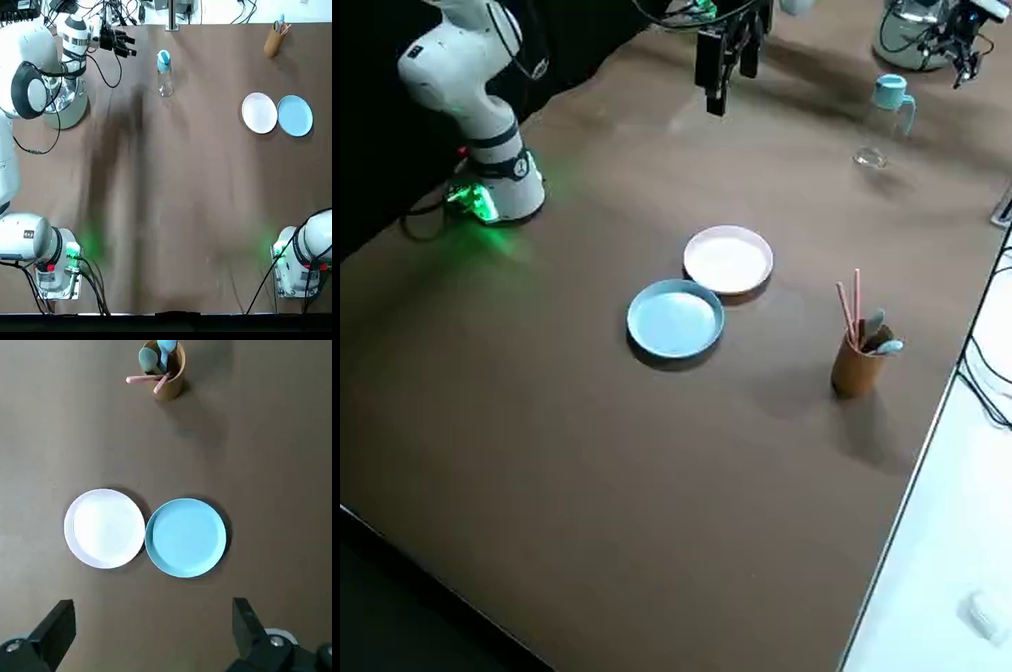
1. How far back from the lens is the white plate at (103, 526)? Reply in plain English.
24 in.
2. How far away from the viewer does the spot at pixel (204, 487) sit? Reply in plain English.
Maybe 24 in.
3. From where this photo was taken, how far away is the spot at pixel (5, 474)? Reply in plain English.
It's 24 in away.
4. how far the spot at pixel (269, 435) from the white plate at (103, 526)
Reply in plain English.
Close to 17 in.
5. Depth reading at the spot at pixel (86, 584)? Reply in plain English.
25 in or so.
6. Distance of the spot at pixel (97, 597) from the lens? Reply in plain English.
Maybe 26 in.
